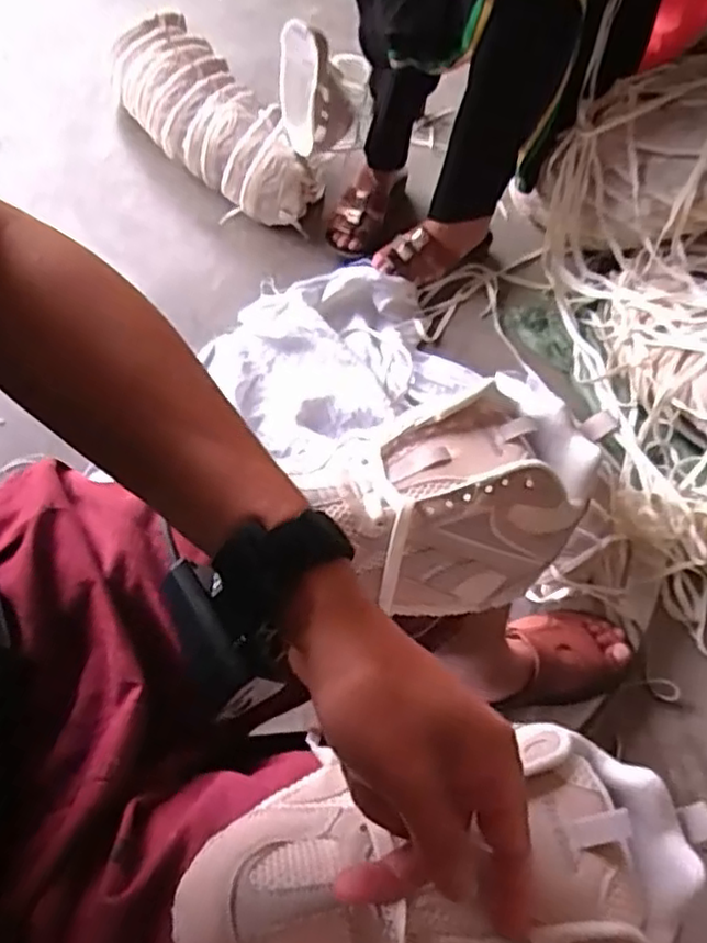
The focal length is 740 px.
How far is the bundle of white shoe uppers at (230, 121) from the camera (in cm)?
119.8
